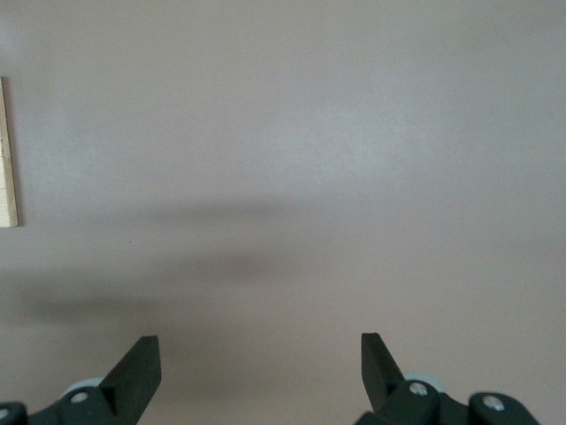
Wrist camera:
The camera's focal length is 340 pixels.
Prompt: Under 400 mm from the camera, pixel (x=68, y=242)? Answer yes or no.
Response: No

Prompt: Tell me the distance between the camera and pixel (x=470, y=20).
Response: 508 mm

Prompt: What distance separates pixel (x=303, y=168) from the camera?
Response: 543 mm

Prompt: how far away is pixel (x=321, y=202) from the camera in this shot
Response: 549 mm

Prompt: Estimate how far from the lens pixel (x=213, y=97) is.
Response: 533 mm

